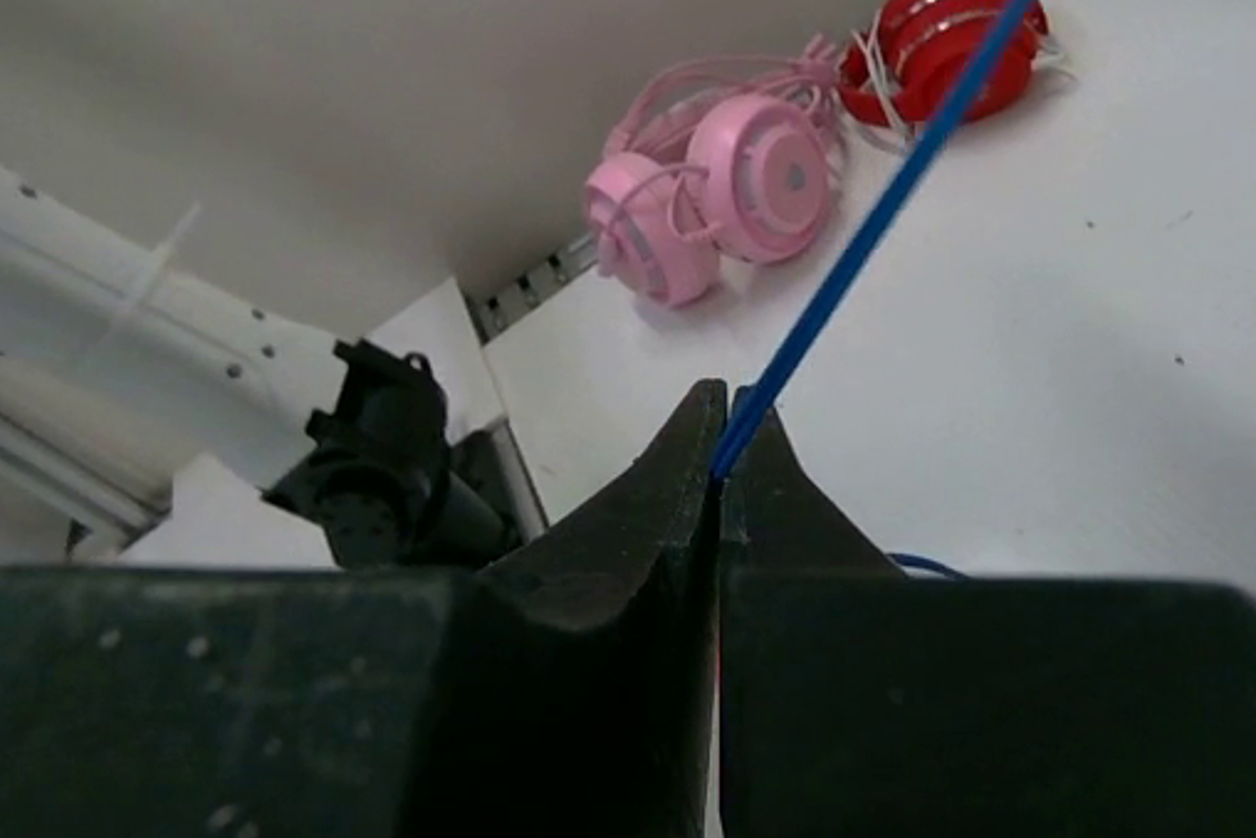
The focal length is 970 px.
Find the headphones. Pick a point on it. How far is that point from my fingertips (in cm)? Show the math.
Where the fingertips would meet: pixel (730, 407), depth ≈ 14.9 cm
Headphones: pixel (705, 176), depth ≈ 56.9 cm
Ahead = object depth − fingertip depth = 56.9 − 14.9 = 42.0 cm
Right of the fingertips ≈ -3.1 cm
Down from the fingertips ≈ -8.1 cm
Distance = √(ahead² + right² + down²) = √(42.0² + (-3.1)² + (-8.1)²) = 42.9 cm
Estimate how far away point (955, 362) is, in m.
0.512
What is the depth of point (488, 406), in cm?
65.0
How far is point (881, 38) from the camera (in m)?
0.646
